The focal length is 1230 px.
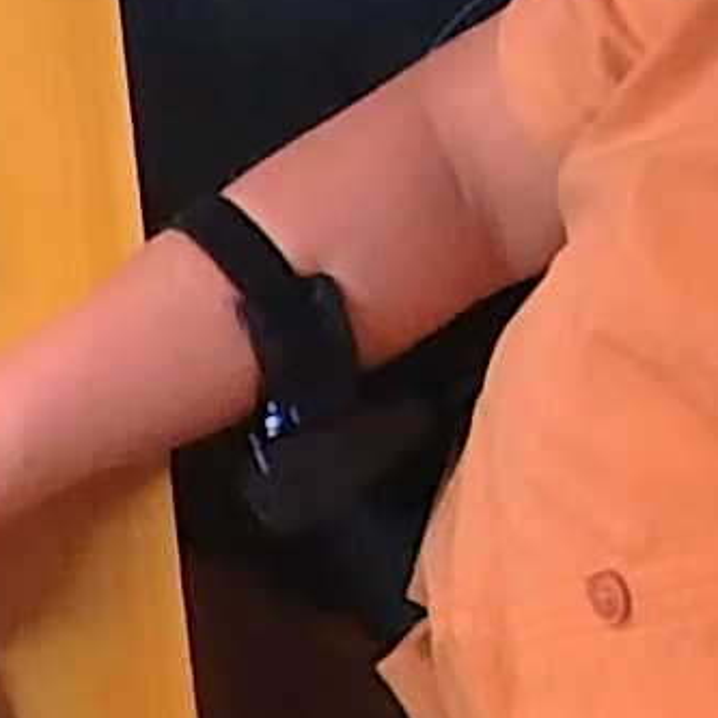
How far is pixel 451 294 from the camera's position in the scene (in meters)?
0.475

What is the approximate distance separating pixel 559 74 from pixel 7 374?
203 mm

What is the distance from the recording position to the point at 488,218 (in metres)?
0.465

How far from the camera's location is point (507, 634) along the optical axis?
363 mm

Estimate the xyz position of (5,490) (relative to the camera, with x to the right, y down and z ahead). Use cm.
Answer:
(-11.5, 4.3, 39.8)

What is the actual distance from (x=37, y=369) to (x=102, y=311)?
3.1cm

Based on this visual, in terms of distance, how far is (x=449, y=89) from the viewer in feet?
1.454

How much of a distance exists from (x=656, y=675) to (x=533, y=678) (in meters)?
0.043

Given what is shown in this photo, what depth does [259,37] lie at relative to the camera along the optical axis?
791 mm

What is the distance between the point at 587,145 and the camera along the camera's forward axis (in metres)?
0.381

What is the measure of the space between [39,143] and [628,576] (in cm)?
32.5

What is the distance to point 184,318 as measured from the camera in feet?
1.387

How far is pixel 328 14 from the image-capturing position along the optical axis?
803 millimetres

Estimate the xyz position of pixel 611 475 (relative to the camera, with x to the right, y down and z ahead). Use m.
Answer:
(0.060, 0.027, 0.321)

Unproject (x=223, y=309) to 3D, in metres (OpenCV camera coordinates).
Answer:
(-0.047, -0.017, 0.426)

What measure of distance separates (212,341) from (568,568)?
0.488 ft

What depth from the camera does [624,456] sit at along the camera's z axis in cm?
31.7
